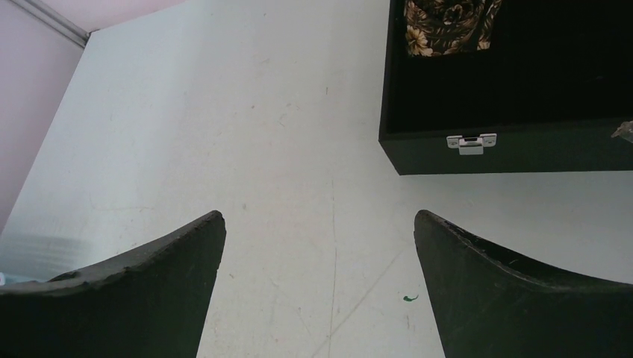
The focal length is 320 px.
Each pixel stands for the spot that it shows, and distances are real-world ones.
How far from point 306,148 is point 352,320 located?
18.3 cm

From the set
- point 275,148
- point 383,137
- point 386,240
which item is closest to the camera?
point 383,137

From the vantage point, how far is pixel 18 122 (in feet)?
2.192

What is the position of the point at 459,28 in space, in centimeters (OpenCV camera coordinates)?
(11.0, -11.9, 25.1)

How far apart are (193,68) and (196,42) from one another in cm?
5.6

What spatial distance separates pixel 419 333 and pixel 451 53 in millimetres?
230

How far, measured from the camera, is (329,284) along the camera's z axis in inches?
11.74

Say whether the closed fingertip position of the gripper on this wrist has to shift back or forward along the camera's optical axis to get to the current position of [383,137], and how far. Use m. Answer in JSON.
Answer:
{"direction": "forward", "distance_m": 0.090}

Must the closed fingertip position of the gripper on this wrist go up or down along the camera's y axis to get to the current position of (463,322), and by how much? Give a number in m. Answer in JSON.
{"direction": "down", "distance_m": 0.026}

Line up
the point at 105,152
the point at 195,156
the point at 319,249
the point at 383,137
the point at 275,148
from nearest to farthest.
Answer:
1. the point at 383,137
2. the point at 319,249
3. the point at 275,148
4. the point at 195,156
5. the point at 105,152

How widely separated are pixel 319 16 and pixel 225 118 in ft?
0.613

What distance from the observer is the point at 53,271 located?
0.481 metres

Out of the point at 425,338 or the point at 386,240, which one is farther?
the point at 386,240

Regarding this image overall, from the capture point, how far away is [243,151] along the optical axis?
40.0cm

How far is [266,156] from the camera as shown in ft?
1.256

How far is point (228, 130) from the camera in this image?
0.424 metres

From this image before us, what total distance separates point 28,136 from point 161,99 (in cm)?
41.0

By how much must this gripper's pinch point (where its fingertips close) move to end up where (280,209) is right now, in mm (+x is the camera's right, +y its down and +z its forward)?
(-41, 15, 199)

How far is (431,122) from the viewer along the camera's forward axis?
0.265 metres

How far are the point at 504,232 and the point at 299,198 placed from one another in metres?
0.191

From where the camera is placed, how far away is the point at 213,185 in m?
0.402

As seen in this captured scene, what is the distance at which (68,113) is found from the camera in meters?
0.636

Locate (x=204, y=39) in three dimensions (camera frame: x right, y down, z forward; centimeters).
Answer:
(-18.8, -22.9, 52.2)

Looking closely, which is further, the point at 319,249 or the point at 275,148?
the point at 275,148

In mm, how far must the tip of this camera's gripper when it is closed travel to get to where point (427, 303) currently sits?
163

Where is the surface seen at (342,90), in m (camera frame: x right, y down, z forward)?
(0.027, -0.102, 0.368)

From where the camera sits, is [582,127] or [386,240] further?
[386,240]
